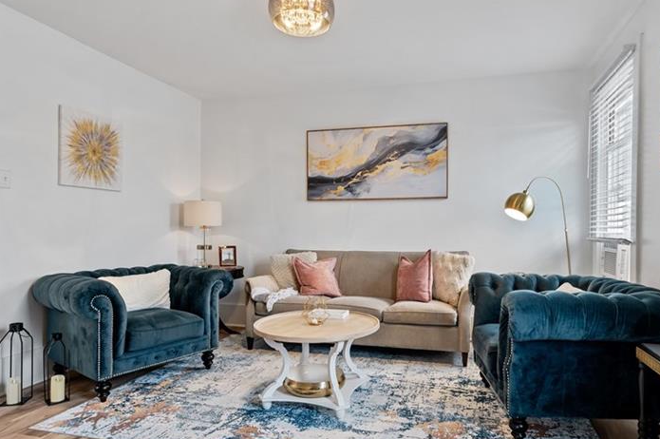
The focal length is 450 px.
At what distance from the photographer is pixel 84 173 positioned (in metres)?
3.82

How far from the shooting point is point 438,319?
12.1ft

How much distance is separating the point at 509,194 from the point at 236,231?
2989 mm

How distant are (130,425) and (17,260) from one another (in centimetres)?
148

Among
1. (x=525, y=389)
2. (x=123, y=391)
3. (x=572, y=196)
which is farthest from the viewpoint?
(x=572, y=196)

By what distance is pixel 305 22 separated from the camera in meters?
2.73

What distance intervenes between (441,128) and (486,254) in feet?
4.39

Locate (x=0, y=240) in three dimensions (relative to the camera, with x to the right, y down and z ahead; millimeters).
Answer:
(-2154, 144, 3159)

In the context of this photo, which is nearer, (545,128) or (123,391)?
(123,391)

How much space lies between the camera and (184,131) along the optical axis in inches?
203

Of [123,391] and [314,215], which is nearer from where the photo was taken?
[123,391]

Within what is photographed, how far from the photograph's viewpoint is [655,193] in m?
2.53

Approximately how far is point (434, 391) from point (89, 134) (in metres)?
3.36

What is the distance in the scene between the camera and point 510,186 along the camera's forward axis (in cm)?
435

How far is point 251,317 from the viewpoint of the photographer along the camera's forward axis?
13.8 ft

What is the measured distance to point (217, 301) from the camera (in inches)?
145

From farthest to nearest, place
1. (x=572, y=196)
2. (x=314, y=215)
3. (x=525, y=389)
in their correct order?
(x=314, y=215), (x=572, y=196), (x=525, y=389)

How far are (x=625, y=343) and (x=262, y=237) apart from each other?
3.80 metres

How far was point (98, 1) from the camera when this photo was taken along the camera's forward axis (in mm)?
3086

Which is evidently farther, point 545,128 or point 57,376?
point 545,128

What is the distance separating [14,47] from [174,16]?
43.0 inches

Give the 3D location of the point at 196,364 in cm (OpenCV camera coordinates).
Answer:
(-106, 117, 372)

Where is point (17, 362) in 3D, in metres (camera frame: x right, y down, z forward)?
(-2.10, 0.97, 3.23)
